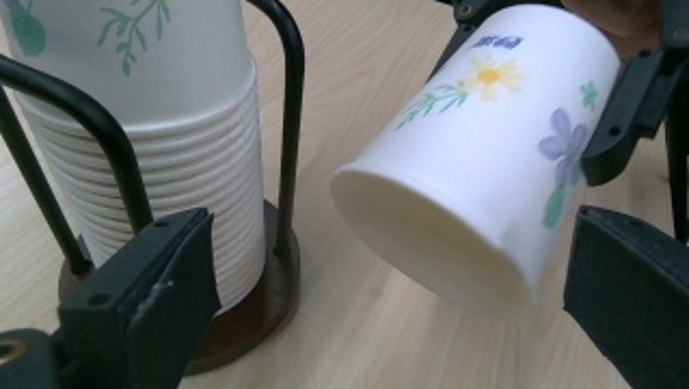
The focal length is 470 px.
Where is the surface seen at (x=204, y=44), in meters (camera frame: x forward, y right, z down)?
(0.127, -0.038, -0.040)

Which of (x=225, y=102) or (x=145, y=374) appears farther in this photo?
(x=225, y=102)

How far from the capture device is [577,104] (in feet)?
0.426

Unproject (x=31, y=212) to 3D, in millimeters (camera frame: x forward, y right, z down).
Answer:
(243, -163, 10)

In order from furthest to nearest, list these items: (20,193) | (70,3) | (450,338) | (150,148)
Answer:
(20,193) → (450,338) → (150,148) → (70,3)

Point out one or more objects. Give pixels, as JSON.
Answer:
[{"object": "black wire holder", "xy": [119, 148]}]

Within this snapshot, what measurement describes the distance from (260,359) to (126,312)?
0.483ft

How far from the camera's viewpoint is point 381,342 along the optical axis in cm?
21.5

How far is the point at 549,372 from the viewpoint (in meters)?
0.214

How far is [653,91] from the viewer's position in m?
0.140

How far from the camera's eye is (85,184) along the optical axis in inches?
5.68

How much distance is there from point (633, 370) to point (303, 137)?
10.44 inches

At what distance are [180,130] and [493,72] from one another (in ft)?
0.292

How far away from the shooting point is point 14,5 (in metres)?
0.111

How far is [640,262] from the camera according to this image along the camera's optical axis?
0.233ft

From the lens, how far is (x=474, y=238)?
108mm

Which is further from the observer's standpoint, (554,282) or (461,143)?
(554,282)

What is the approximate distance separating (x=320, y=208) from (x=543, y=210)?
166mm
